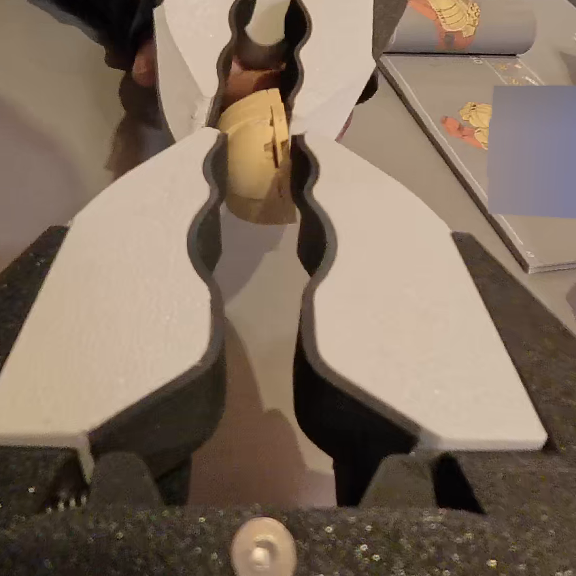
Is the open instruction booklet near <443, 132> in front of the spot at <192, 344>, as seen from the camera?
No
What distance separates the spot at <209, 246> from the camera (centimetres)?
10.3
How far away from the viewer does the spot at <334, 479> sit (centimetres)?
19.7
i need the depth for the spot at <170, 249>
(in centimetres)
8.9
Okay, the spot at <43, 177> versus the spot at <441, 307>: which one's closer to the camera?
spot at <441, 307>
Is distance camera to the spot at <539, 260> smaller than 50 centimetres?
Yes
